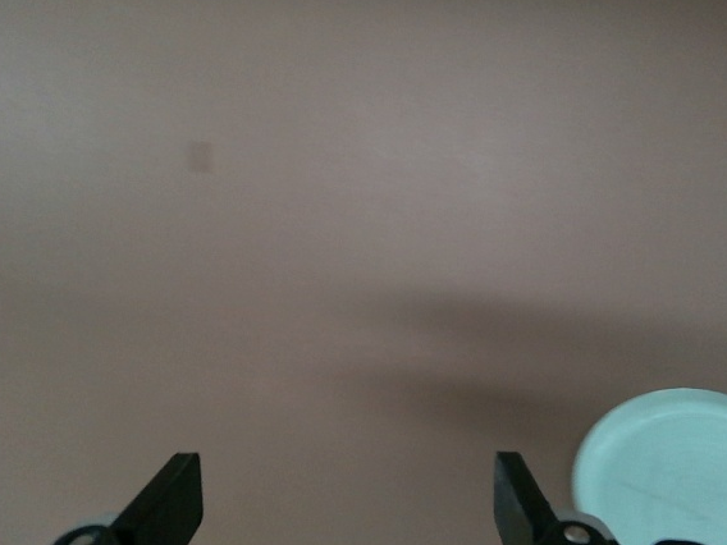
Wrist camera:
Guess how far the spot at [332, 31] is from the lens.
about 44.7 cm

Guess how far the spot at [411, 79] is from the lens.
about 43.6 cm

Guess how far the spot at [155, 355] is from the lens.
about 53.3 cm

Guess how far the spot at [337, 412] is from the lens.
about 49.3 cm

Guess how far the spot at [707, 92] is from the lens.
about 38.3 cm

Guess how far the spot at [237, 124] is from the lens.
about 48.0 cm

